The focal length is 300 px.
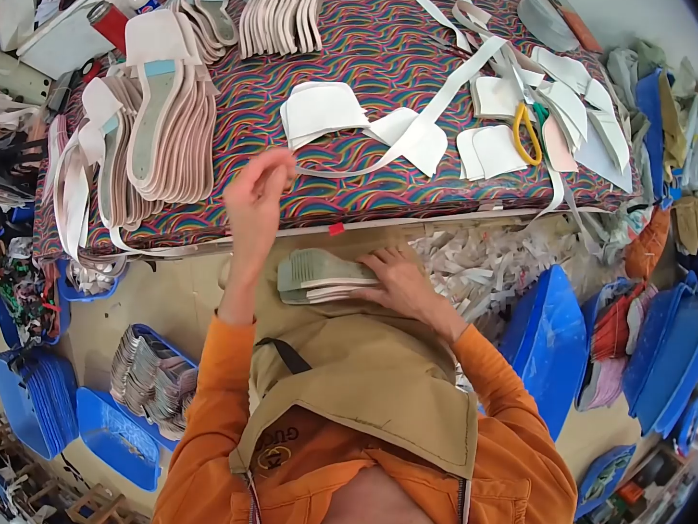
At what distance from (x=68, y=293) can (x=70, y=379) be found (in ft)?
2.02

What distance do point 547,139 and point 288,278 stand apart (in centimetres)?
51.9

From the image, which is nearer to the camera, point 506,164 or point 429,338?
point 506,164

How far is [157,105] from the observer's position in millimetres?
273

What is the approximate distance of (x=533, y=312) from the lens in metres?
0.83

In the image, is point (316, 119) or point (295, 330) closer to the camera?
point (316, 119)

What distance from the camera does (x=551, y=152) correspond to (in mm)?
402

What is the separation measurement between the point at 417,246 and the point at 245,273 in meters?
0.88

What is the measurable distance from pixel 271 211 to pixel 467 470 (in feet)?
1.00

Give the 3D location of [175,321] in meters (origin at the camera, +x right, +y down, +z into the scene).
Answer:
(-0.781, 0.279, 1.166)

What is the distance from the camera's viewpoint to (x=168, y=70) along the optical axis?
0.884ft

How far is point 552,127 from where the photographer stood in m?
0.39

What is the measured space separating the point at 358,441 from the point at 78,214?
60.5 cm

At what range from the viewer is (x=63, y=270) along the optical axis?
94.7cm

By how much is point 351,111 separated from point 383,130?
5.4cm

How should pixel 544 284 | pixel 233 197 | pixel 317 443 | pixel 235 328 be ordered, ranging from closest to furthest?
1. pixel 317 443
2. pixel 233 197
3. pixel 235 328
4. pixel 544 284

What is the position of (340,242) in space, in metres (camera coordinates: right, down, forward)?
(-0.015, -0.035, 0.541)

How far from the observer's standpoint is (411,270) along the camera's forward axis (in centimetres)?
45.7

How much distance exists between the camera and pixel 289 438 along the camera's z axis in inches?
8.95

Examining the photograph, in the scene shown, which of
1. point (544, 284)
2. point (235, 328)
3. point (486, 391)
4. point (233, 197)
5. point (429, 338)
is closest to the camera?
point (233, 197)

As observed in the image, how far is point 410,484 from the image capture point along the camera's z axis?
16.5 centimetres

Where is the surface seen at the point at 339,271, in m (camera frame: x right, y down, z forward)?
(-0.016, 0.015, 0.474)
